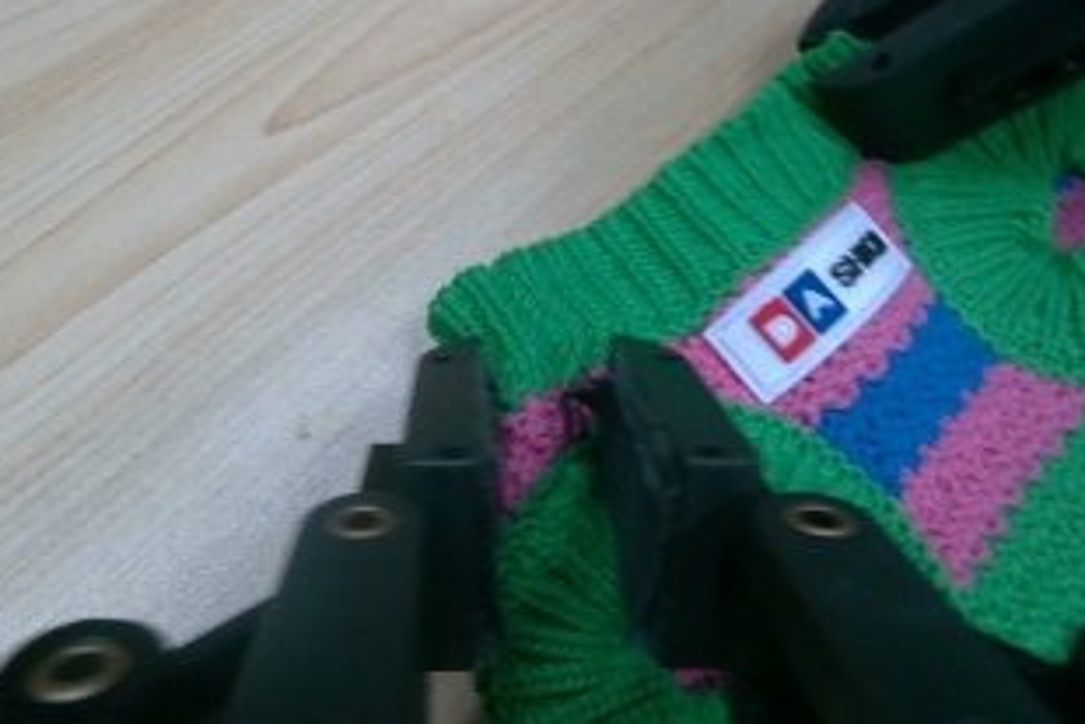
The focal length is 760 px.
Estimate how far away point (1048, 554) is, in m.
0.097
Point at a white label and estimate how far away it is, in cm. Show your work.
Pixel: (820, 295)
Edge pixels: (777, 265), (843, 341)
Span in pixels = √((843 - 777)² + (341 - 265)²) = 101 px
Actual span ≈ 1.5 cm
Depth = focal length × actual span / span in pixels = 760 × 1.5 / 101 = 11.3 cm
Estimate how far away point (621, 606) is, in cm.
8.9
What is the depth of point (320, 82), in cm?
14.4
